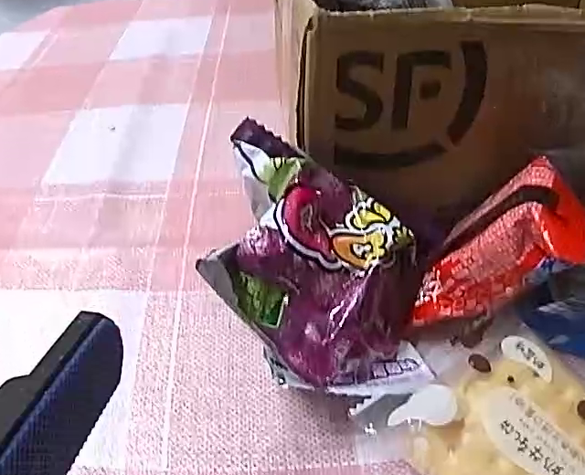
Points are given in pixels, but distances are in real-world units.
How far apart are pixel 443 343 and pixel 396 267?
36 mm

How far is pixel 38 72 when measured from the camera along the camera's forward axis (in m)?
0.460

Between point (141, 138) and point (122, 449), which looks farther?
point (141, 138)

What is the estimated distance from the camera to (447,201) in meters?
0.260

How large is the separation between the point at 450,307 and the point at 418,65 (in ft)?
0.316

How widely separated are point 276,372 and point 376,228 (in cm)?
6.8

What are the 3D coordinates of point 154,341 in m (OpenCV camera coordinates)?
(-0.063, 0.048, 0.248)

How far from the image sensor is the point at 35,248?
0.968 feet

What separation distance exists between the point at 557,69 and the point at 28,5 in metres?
1.907

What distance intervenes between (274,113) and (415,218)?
0.167 m

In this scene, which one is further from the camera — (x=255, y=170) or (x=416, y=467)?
(x=255, y=170)

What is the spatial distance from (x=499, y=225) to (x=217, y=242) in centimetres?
15.1

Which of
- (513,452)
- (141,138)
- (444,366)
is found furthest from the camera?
(141,138)

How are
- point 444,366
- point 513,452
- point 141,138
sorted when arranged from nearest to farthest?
1. point 513,452
2. point 444,366
3. point 141,138

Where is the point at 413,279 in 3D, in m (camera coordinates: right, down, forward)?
(0.048, 0.017, 0.221)

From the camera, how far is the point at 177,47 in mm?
481

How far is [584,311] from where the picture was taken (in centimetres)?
20.3

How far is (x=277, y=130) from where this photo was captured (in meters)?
0.373

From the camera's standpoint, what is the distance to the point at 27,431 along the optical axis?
80mm

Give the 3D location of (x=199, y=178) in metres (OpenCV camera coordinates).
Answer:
(-0.056, -0.035, 0.337)

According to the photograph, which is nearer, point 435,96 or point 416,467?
point 416,467

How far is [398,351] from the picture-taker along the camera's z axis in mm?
213

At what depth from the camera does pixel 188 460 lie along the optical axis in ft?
0.672
